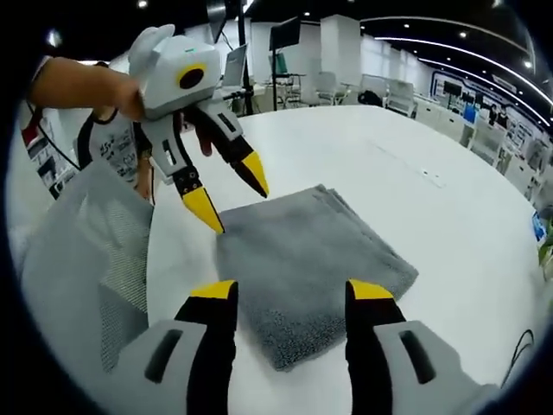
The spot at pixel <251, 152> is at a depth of 18.9 cm.
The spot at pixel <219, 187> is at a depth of 34.7 cm.
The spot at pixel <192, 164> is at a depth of 15.2 cm.
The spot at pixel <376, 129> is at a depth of 59.9 cm.
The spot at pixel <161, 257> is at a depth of 22.2 cm.
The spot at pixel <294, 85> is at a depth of 206.8 cm.
